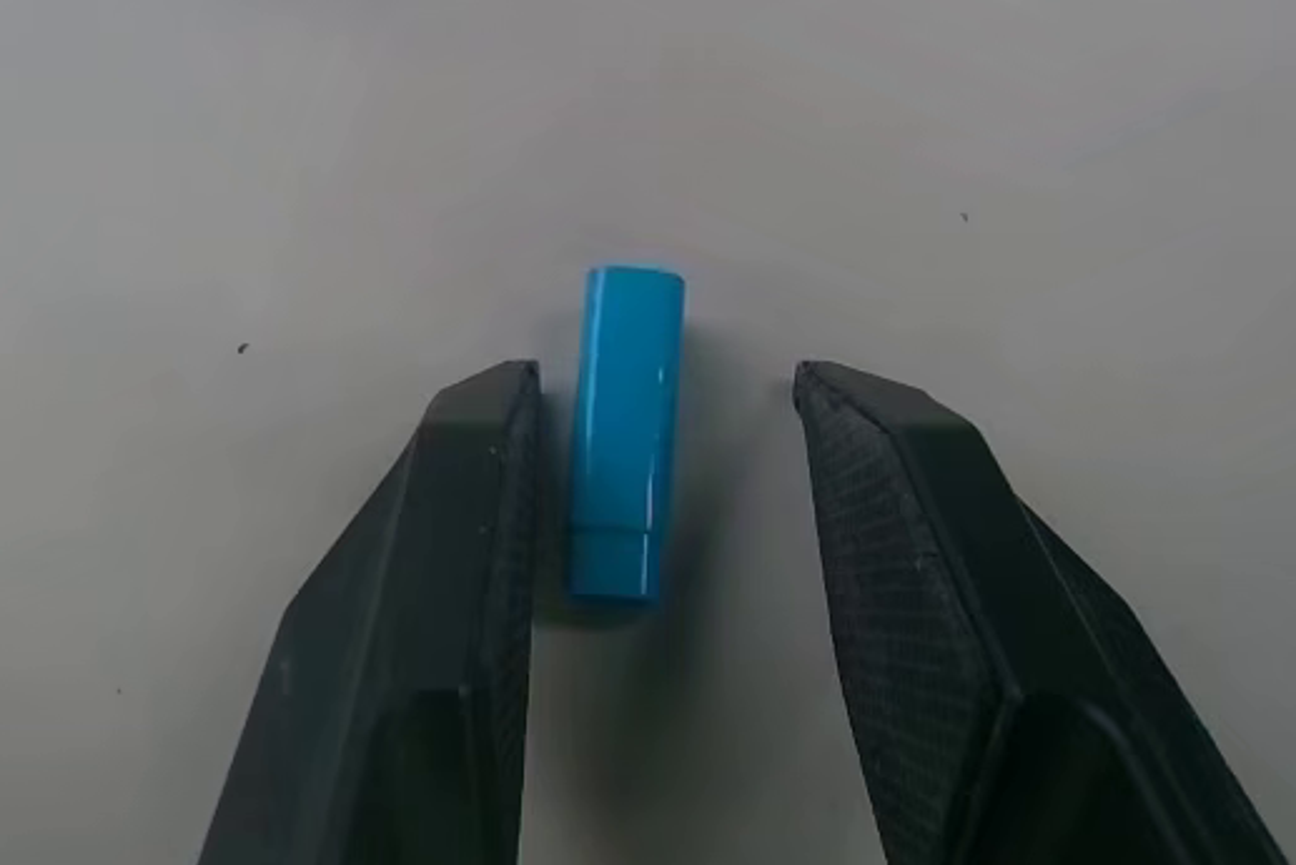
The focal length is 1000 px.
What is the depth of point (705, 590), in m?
0.09
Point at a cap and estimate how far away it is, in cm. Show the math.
Location: (625, 437)
Edge pixels: (610, 606), (636, 266)
Apparent span = sqrt((636 - 610)**2 + (606 - 266)**2) = 341 px
Real span ~ 3.1 cm
Depth = focal length * real span / apparent span = 1000 * 3.1 / 341 = 9.1 cm
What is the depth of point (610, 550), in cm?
8.8
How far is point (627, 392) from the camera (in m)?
0.09
